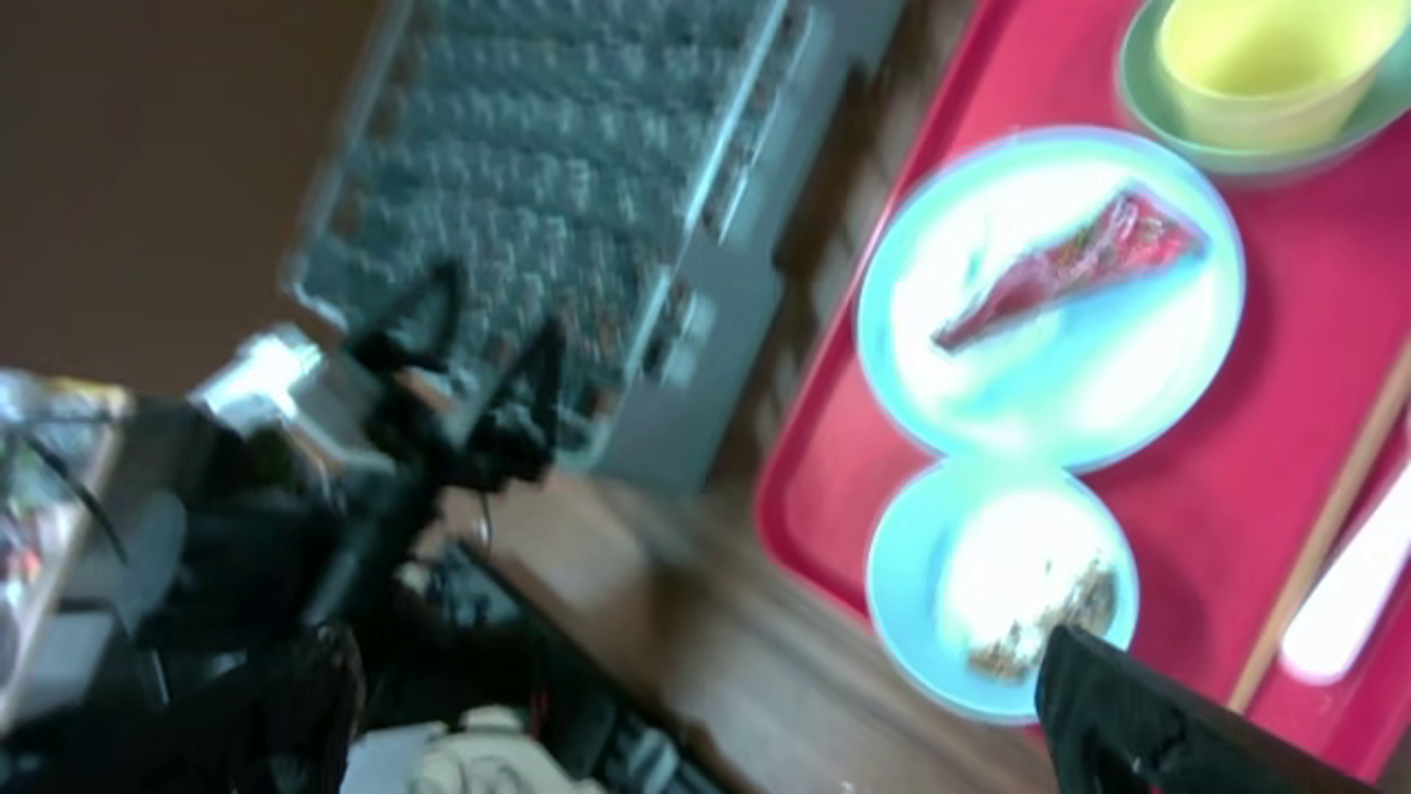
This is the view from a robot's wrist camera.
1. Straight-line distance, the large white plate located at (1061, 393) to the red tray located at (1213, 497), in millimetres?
roughly 81 mm
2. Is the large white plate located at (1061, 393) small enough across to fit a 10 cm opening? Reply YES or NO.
NO
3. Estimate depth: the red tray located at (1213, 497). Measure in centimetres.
roughly 32.7 cm
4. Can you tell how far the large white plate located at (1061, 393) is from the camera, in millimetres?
roughly 370 mm
